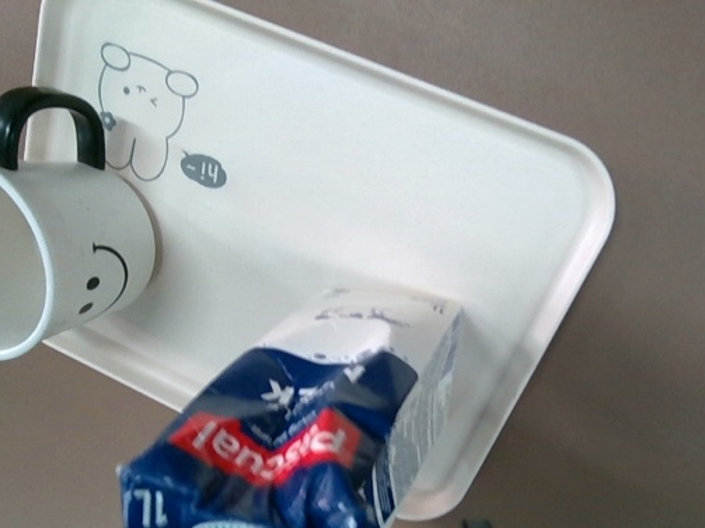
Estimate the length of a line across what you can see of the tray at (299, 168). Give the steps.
Actual span: about 21.3 cm
Edge pixels: (194, 394), (355, 56)
Span in pixels = sqrt((355 - 194)^2 + (394 - 56)^2) = 374 px
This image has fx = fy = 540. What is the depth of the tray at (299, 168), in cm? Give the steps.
Distance = focal length * actual span / span in pixels = 540 * 21.3 / 374 = 30.8 cm
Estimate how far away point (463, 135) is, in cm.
25.6
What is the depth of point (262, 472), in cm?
13.6
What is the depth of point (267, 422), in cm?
15.5
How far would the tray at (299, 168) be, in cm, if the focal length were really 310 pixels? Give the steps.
Distance = focal length * actual span / span in pixels = 310 * 21.3 / 374 = 17.7 cm
